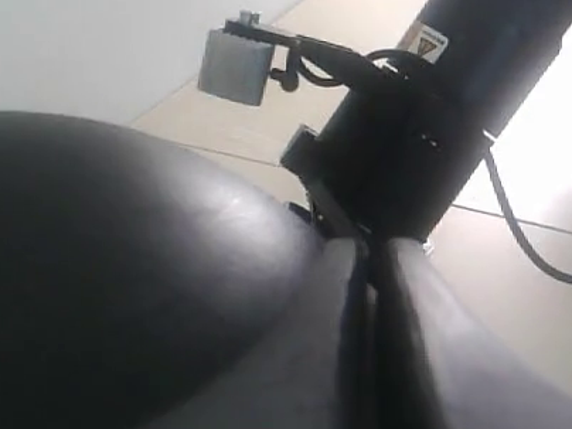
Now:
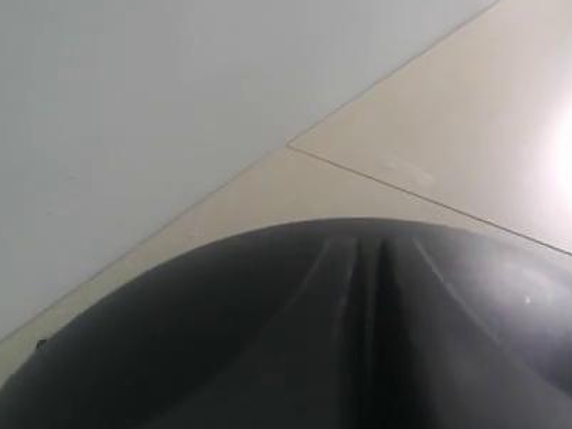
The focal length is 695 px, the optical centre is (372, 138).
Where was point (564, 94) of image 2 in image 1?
hidden
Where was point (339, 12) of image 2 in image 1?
out of view
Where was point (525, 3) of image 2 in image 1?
out of view
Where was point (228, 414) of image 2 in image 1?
on the gripper
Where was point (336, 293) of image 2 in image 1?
on the gripper
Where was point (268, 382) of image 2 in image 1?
on the gripper
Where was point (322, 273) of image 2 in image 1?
on the gripper
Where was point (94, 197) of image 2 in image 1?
out of view
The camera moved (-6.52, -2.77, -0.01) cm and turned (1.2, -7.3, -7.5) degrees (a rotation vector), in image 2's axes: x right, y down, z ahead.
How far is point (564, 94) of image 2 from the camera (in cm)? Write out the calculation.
Match in image 1: hidden, so can't triangulate
Depth ≈ 91.9 cm
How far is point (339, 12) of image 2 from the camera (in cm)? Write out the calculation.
Match in image 1: out of view, so can't triangulate
Depth ≈ 73.0 cm
